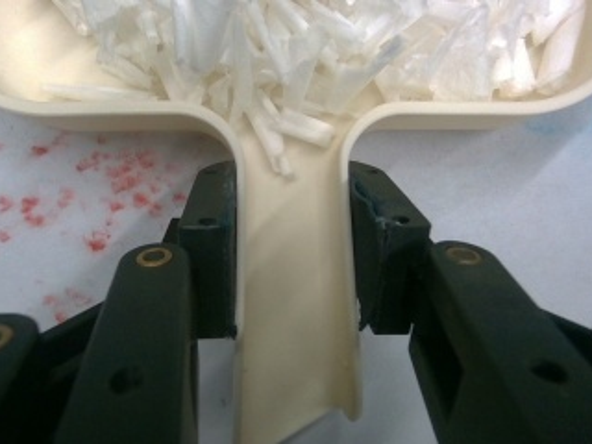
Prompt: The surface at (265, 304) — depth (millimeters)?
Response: About 96 mm

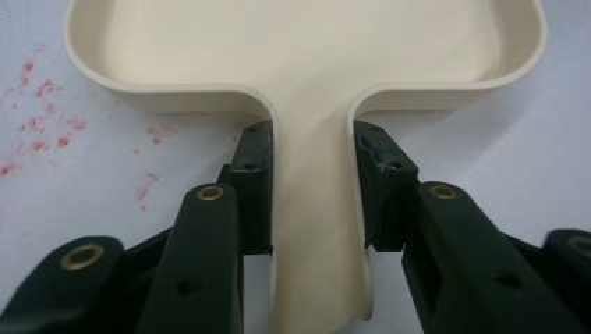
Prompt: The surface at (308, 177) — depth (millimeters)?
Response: About 105 mm

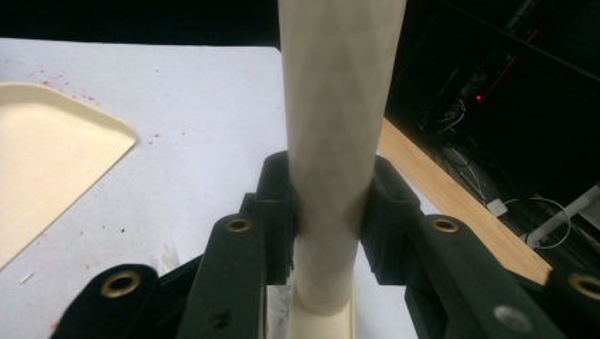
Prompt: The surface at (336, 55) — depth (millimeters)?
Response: About 60 mm

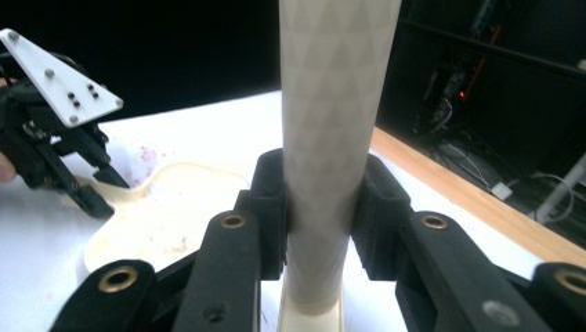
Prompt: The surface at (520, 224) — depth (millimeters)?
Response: About 398 mm

